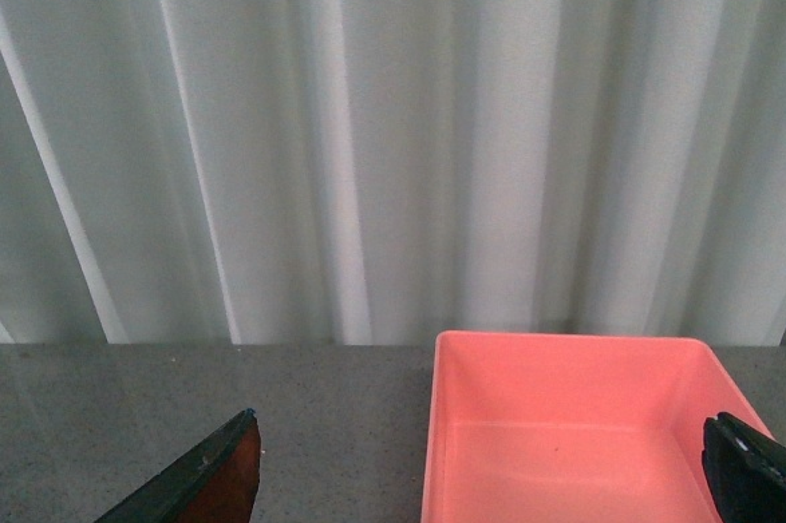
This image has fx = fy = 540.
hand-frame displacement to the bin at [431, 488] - left: 7 mm, down: 214 mm, forward: 172 mm
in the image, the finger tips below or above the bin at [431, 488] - above
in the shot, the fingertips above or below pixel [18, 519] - above
